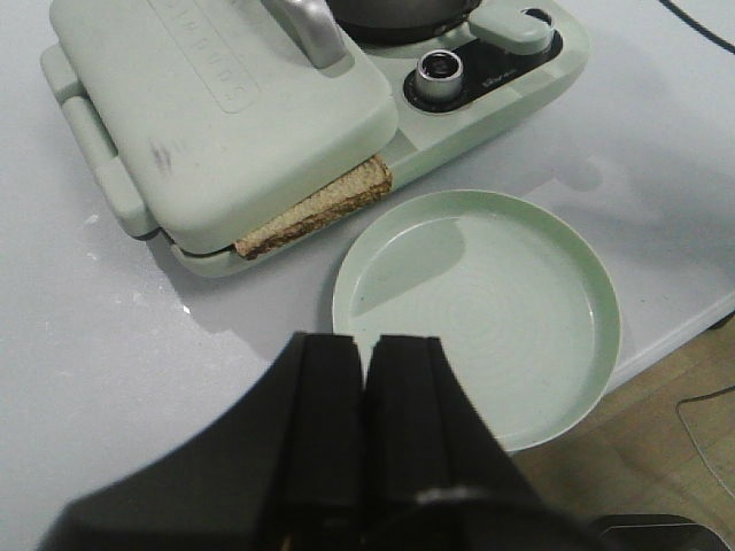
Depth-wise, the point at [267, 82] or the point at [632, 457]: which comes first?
the point at [267, 82]

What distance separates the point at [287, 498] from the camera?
about 69 millimeters

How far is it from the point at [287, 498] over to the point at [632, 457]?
about 1181 millimeters

